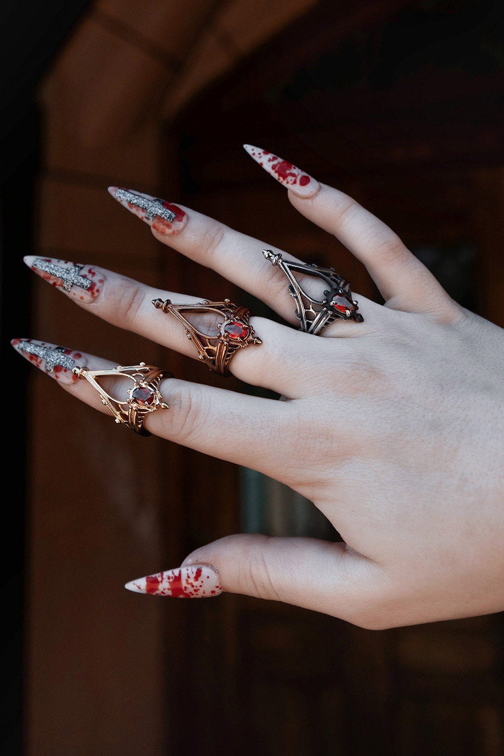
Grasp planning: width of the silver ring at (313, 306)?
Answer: 18 mm.
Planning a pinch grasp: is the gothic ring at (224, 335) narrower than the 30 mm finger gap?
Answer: Yes.
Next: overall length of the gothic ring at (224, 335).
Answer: 35 mm.
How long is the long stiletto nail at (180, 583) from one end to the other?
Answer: 29 mm.
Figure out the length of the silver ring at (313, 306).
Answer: 38 mm.
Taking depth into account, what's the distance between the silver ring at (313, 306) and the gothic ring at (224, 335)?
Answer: 29 mm.
